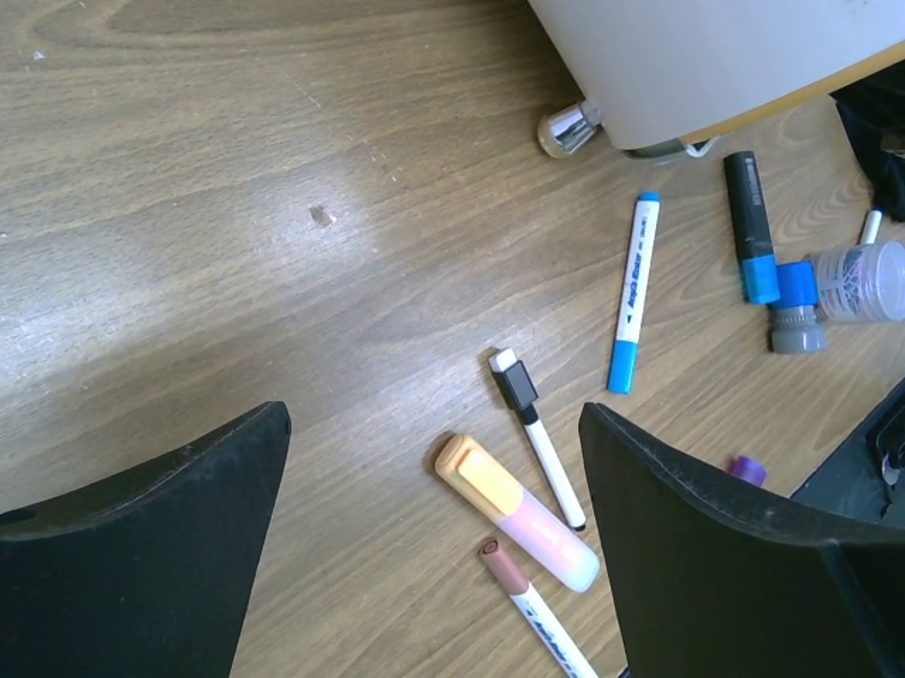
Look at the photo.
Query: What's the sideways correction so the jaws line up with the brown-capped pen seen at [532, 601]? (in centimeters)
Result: Best guess: 4.5 cm right.
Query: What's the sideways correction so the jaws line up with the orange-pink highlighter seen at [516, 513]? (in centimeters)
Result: Best guess: 3.6 cm right.
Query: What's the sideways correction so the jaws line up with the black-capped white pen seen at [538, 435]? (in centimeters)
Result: Best guess: 4.9 cm right.
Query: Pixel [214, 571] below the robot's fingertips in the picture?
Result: Yes.
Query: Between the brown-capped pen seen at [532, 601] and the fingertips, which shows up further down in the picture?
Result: In the picture, the brown-capped pen seen at [532, 601] appears further down.
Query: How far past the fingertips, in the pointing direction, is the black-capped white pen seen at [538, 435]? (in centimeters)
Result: Something like 6.7 cm.
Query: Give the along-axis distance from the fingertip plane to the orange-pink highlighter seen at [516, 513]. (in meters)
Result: Around 0.029 m forward.
